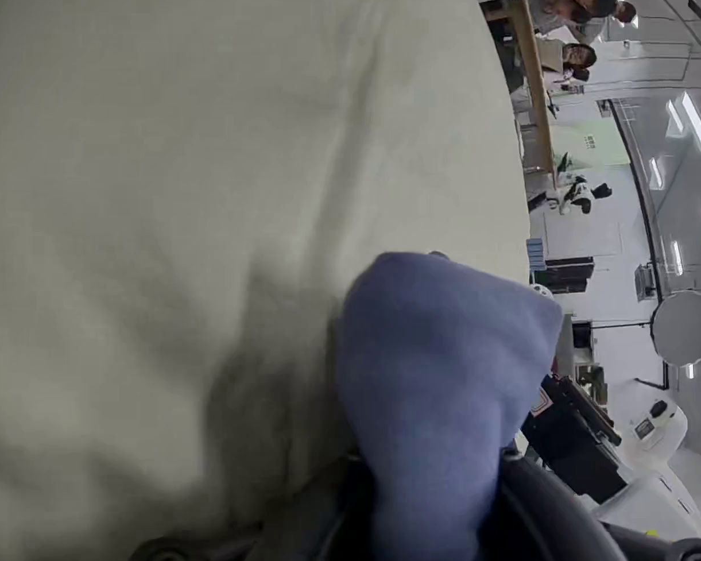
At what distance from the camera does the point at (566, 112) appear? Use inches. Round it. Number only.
190
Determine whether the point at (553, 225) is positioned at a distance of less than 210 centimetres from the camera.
No.
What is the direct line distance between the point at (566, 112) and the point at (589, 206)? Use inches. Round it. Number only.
120
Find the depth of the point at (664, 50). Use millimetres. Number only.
3167
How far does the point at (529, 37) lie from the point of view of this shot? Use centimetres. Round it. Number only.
109
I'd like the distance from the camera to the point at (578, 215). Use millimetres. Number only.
4109
